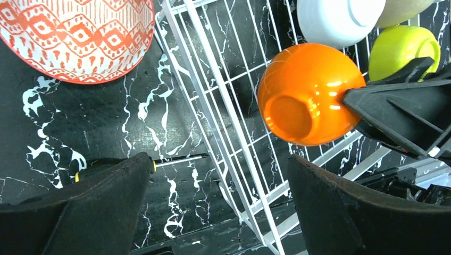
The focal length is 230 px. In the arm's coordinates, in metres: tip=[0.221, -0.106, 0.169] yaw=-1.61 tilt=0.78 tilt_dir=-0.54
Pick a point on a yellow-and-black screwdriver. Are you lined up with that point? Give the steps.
Yellow-and-black screwdriver: at (194, 156)
Where the gripper would land if lowered straight down: (165, 119)
Error right in the picture: about 0.036 m
Error up in the picture: about -0.052 m
Picture right, in the arm's axes = (cos(yaw), sin(yaw)) = (cos(-1.61), sin(-1.61)) = (-0.039, -0.999)
Picture up, in the arm's axes = (-sin(yaw), cos(yaw)) = (0.999, -0.039)
Move = error right * picture right + error up * picture up = 0.036 * (-0.039, -0.999) + (-0.052) * (0.999, -0.039) = (-0.053, -0.034) m
Target = tip + move = (0.221, -0.106) + (-0.053, -0.034) = (0.168, -0.140) m
Distance to move = sqrt((-0.053)^2 + (-0.034)^2) = 0.063 m
Lined up (within 0.02 m)? 0.063 >= 0.02, so no
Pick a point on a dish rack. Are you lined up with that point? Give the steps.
Dish rack: at (240, 131)
Where the gripper would land if lowered straight down: (165, 119)
Error right in the picture: about 0.027 m
Error up in the picture: about 0.011 m, ignoring height (the point only appears below the landing spot because of the viewpoint)
Picture right, in the arm's axes = (cos(yaw), sin(yaw)) = (cos(-1.61), sin(-1.61)) = (-0.039, -0.999)
Picture up, in the arm's axes = (-sin(yaw), cos(yaw)) = (0.999, -0.039)
Move = error right * picture right + error up * picture up = 0.027 * (-0.039, -0.999) + 0.011 * (0.999, -0.039) = (0.010, -0.027) m
Target = tip + move = (0.221, -0.106) + (0.010, -0.027) = (0.231, -0.133) m
Distance to move = sqrt(0.010^2 + (-0.027)^2) = 0.029 m
Lined up (within 0.02 m)? 0.029 >= 0.02, so no
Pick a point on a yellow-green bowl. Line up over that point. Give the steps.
Yellow-green bowl: at (404, 42)
Where the gripper would land if lowered straight down: (165, 119)
Error right in the picture: about 0.319 m
Error up in the picture: about 0.103 m
Picture right, in the arm's axes = (cos(yaw), sin(yaw)) = (cos(-1.61), sin(-1.61)) = (-0.039, -0.999)
Picture up, in the arm's axes = (-sin(yaw), cos(yaw)) = (0.999, -0.039)
Move = error right * picture right + error up * picture up = 0.319 * (-0.039, -0.999) + 0.103 * (0.999, -0.039) = (0.090, -0.323) m
Target = tip + move = (0.221, -0.106) + (0.090, -0.323) = (0.311, -0.429) m
Distance to move = sqrt(0.090^2 + (-0.323)^2) = 0.335 m
Lined up already (within 0.02 m)? 0.335 >= 0.02, so no
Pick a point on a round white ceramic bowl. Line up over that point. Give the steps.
Round white ceramic bowl: at (337, 21)
Where the gripper would land if lowered straight down: (165, 119)
Error right in the picture: about 0.176 m
Error up in the picture: about 0.115 m
Picture right, in the arm's axes = (cos(yaw), sin(yaw)) = (cos(-1.61), sin(-1.61)) = (-0.039, -0.999)
Picture up, in the arm's axes = (-sin(yaw), cos(yaw)) = (0.999, -0.039)
Move = error right * picture right + error up * picture up = 0.176 * (-0.039, -0.999) + 0.115 * (0.999, -0.039) = (0.108, -0.180) m
Target = tip + move = (0.221, -0.106) + (0.108, -0.180) = (0.329, -0.286) m
Distance to move = sqrt(0.108^2 + (-0.180)^2) = 0.210 m
Lined up already (within 0.02 m)? 0.210 >= 0.02, so no
